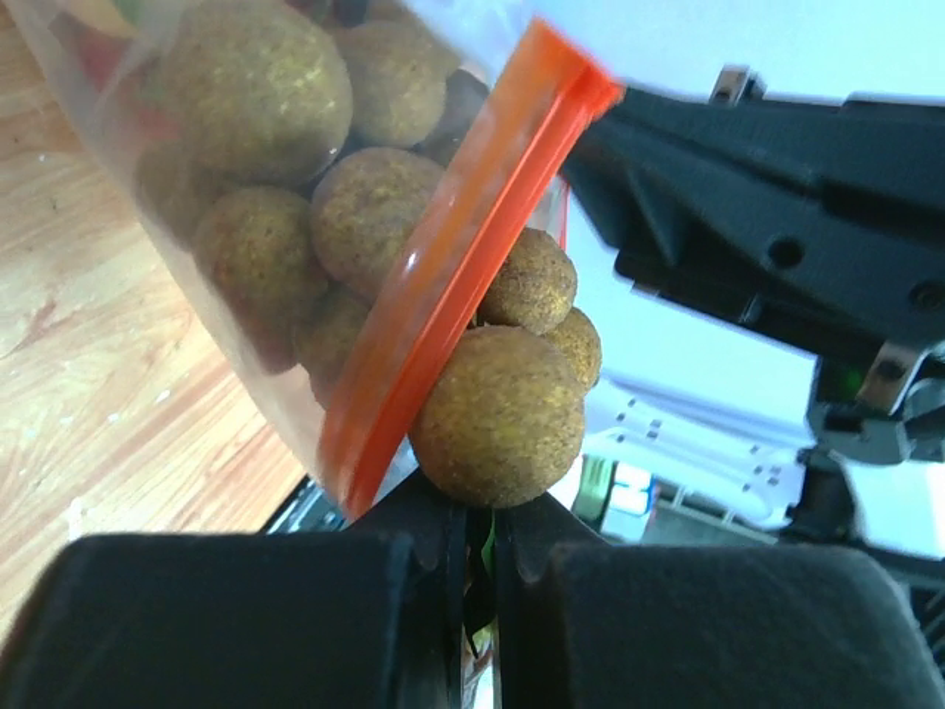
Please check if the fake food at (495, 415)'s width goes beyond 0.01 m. yes
